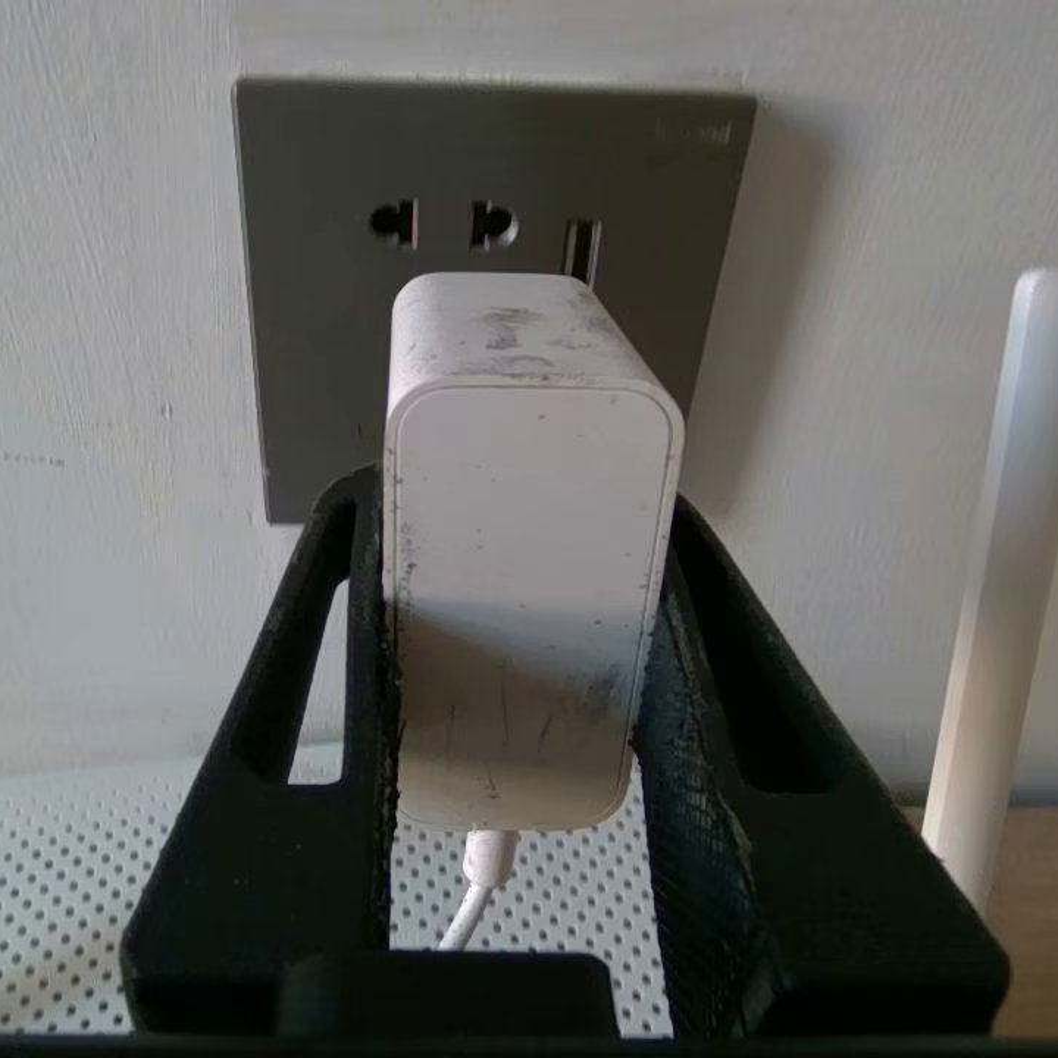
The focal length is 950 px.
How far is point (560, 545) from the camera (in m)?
0.098
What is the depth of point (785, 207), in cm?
18.4
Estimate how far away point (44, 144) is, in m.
0.171
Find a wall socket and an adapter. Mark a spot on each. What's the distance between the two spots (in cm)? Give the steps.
Wall socket: pixel (334, 293), depth ~ 18.0 cm
Adapter: pixel (528, 484), depth ~ 9.5 cm
Difference across the image ~ 5.0 cm
Depth difference = 18.0 - 9.5 = 8.5 cm
Distance = sqrt(difference across the image**2 + depth difference**2) = sqrt(5.0**2 + 8.5**2) = 9.9 cm
